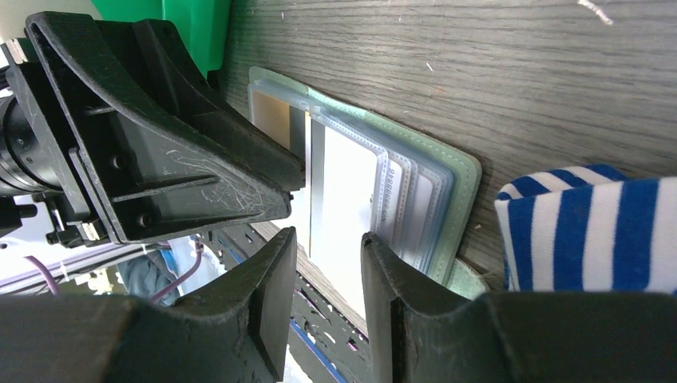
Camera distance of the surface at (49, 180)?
17.6cm
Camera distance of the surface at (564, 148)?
9.3cm
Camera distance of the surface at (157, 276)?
88.4cm
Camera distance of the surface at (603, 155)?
8.6cm
